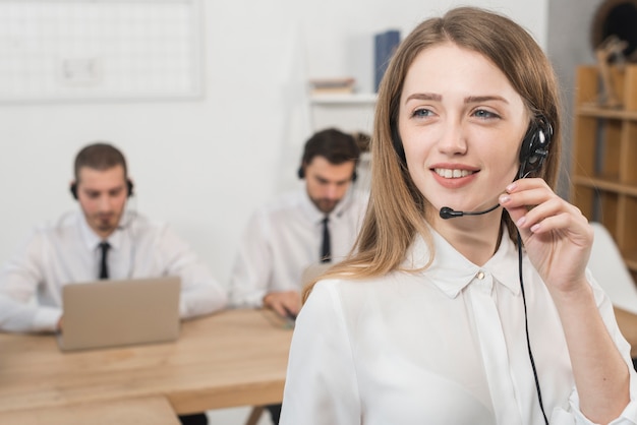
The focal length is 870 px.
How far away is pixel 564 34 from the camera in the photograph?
197 inches

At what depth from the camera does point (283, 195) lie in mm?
3572

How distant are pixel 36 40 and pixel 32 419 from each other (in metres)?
2.23

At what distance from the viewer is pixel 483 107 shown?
122 cm

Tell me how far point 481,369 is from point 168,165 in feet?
9.29

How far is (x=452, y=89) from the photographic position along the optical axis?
1.22 m

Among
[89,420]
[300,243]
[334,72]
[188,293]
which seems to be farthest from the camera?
[334,72]

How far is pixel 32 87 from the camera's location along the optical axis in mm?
3721

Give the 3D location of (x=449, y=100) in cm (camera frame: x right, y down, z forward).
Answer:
(18, -16, 122)

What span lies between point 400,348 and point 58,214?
2845 millimetres

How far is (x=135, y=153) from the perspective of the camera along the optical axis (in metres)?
3.85

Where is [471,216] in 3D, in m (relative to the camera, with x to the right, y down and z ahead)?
(0.23, 0.01, 1.31)

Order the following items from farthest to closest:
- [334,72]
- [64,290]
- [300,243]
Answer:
[334,72], [300,243], [64,290]

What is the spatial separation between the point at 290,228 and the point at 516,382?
2.27 m

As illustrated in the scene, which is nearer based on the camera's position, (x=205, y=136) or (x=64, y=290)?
(x=64, y=290)

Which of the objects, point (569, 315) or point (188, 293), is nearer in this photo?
point (569, 315)

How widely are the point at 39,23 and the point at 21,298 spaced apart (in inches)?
52.8

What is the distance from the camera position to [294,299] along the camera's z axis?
2.83 metres

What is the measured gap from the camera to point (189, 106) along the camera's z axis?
12.9 feet

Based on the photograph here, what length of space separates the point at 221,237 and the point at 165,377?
185 cm

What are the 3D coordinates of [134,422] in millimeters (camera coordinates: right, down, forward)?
(-403, 461, 1907)

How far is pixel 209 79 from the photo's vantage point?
3.94 meters

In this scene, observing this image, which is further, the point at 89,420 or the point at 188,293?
the point at 188,293
